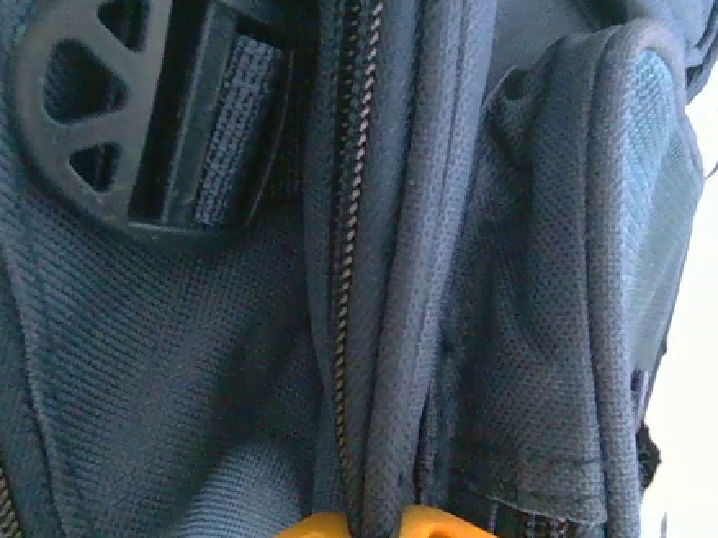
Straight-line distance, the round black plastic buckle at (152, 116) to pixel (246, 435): 5.4 cm.
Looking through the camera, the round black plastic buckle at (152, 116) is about 8.2 cm away.
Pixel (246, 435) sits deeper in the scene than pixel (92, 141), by 3.1 cm.
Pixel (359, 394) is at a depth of 8.3 cm.
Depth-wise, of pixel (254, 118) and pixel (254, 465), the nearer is pixel (254, 118).
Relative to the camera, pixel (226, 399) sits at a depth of 10.4 cm.
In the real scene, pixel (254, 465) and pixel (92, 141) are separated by 6.1 cm, point to point.
